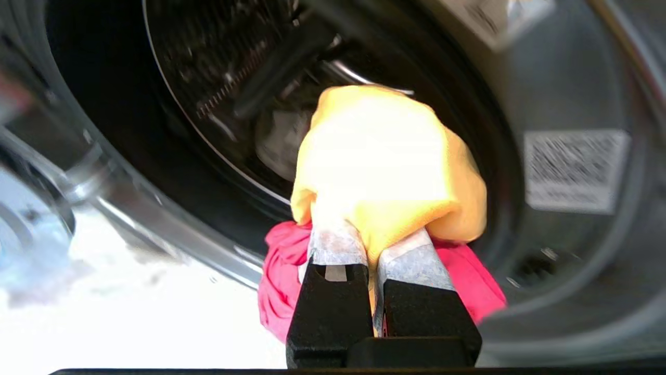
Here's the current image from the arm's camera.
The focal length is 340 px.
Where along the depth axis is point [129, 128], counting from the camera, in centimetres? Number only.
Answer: 39.5
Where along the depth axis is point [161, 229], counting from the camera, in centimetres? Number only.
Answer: 50.7
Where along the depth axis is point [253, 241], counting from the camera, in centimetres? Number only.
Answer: 49.2
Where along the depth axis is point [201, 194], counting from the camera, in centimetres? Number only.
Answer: 47.2
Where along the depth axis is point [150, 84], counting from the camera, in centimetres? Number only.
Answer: 41.0
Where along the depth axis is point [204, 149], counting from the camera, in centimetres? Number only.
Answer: 49.0
